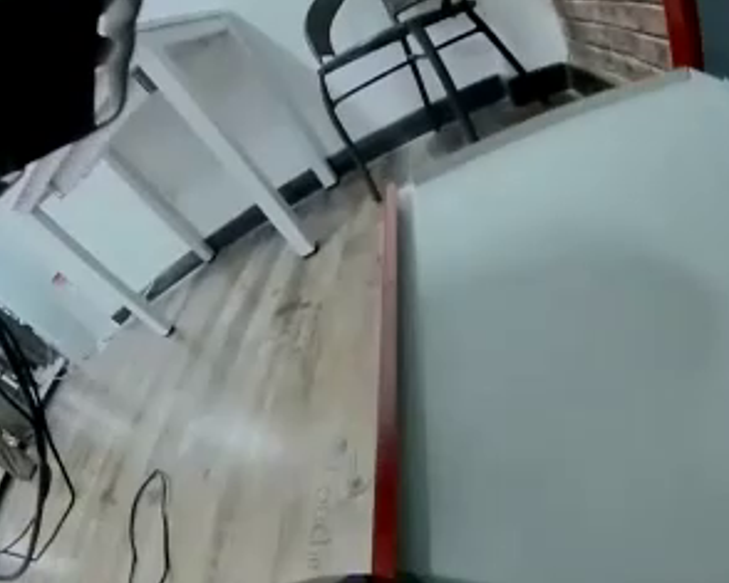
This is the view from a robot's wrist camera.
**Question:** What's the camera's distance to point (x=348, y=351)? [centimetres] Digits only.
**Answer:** 71.1

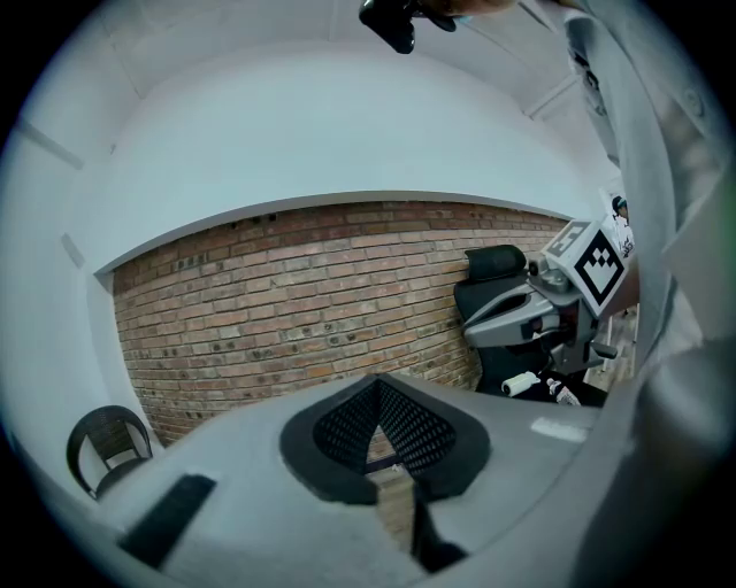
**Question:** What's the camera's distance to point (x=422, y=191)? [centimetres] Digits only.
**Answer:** 67.5

